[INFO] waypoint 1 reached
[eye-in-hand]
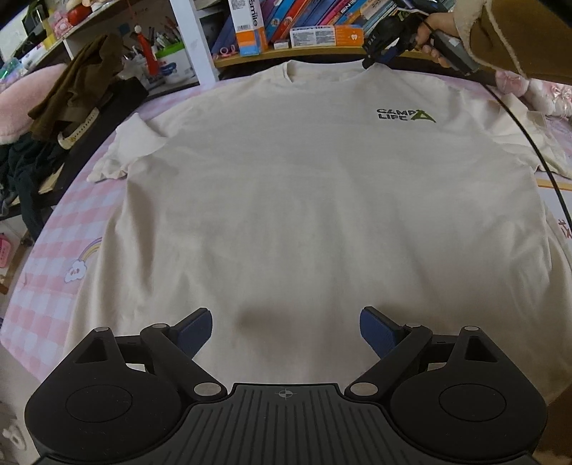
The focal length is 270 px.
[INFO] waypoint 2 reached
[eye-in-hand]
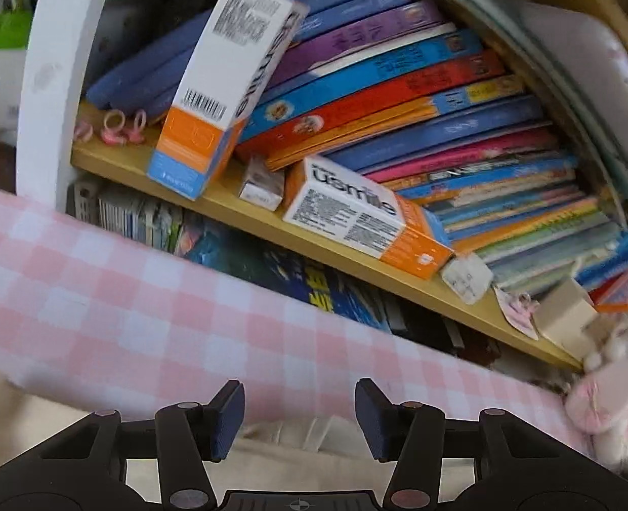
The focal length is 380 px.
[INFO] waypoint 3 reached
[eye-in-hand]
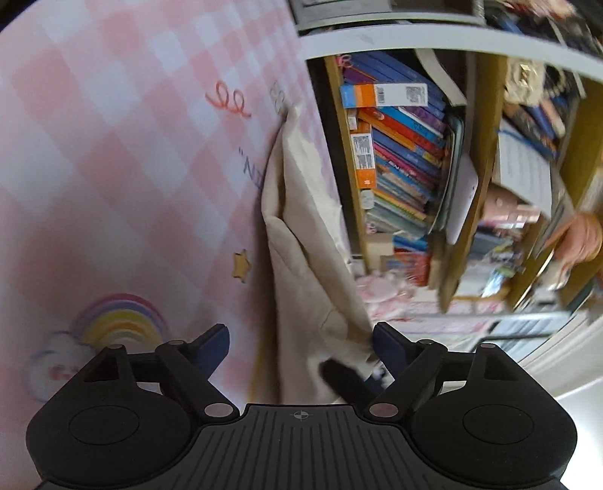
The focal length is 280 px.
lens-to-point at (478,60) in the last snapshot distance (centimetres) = 35.1
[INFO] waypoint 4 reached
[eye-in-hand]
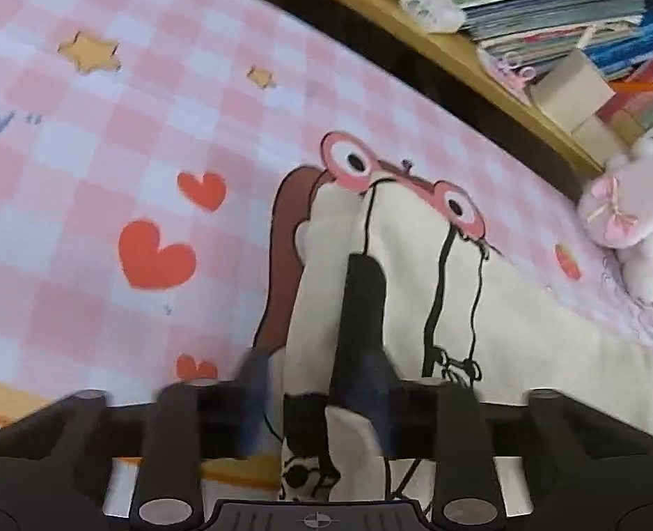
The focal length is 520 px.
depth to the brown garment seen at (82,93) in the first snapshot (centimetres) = 34.3
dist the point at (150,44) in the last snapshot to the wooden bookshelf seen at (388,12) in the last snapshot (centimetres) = 21.8
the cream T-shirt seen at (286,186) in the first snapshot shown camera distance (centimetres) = 24.3
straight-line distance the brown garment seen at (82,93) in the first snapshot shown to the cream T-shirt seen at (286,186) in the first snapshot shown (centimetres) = 48.1
